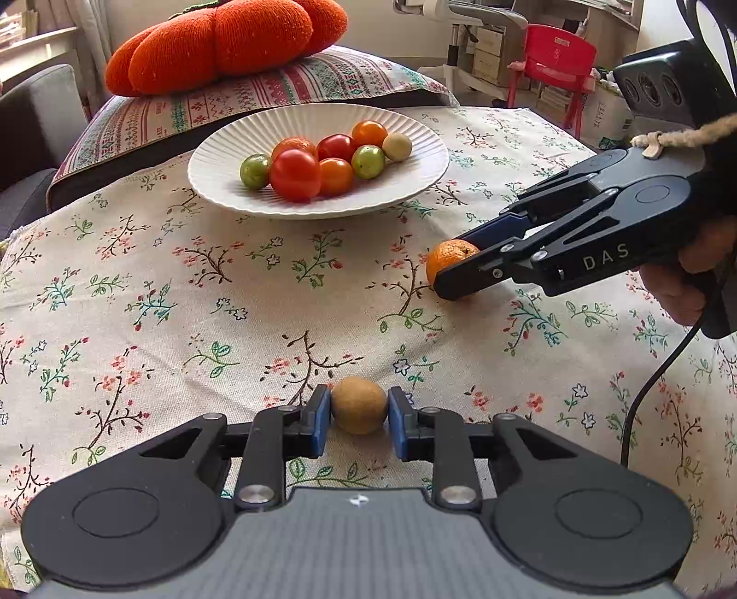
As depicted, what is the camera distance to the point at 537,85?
1.399m

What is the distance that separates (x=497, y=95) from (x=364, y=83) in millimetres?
1369

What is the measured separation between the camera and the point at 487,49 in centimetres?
154.5

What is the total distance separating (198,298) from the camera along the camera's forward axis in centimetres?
20.4

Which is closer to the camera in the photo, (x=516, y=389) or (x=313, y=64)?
(x=516, y=389)

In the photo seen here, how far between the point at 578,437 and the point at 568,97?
1821 millimetres

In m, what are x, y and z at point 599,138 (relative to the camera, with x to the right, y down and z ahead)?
(1.123, -0.825, 1.147)

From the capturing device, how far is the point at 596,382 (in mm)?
169

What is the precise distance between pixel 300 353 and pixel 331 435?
50mm

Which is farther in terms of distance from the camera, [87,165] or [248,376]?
[87,165]

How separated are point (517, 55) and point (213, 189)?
7.315ft

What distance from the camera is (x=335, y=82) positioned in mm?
361

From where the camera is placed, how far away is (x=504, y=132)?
389mm

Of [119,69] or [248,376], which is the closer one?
[248,376]

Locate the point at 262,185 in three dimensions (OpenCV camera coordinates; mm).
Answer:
(-72, -97, 239)

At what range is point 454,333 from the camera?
192 mm

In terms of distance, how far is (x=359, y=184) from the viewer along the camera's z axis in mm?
266

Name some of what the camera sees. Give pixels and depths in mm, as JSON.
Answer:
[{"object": "red chair", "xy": [552, 69], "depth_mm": 928}, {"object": "white ribbed plate", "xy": [216, 152], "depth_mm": 259}, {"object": "striped cushion", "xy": [258, 92], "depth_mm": 338}, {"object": "tan brown round fruit", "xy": [359, 404], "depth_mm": 142}, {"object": "orange knitted pumpkin", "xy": [225, 42], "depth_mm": 273}, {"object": "mandarin", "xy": [449, 259], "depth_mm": 189}]
